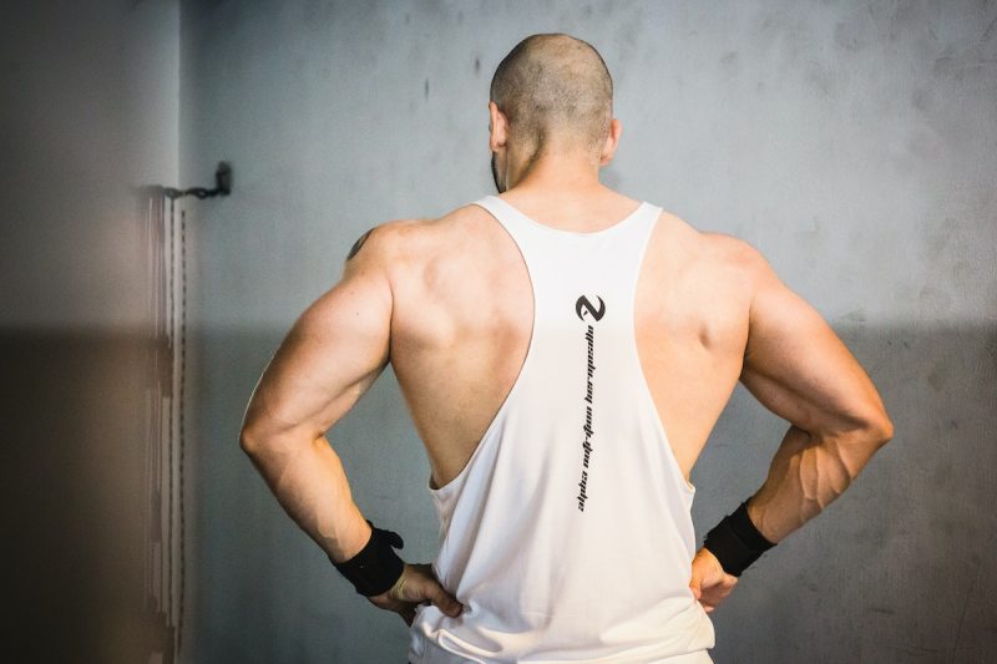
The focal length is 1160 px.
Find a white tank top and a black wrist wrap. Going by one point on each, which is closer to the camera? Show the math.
White tank top: pixel (570, 483), depth: about 138.8 cm
Black wrist wrap: pixel (374, 563), depth: about 153.8 cm
Depths: 138.8 < 153.8
Closer to the camera: white tank top
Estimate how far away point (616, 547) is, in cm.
140.4
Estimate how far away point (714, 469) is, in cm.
193.2
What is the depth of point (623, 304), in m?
1.388
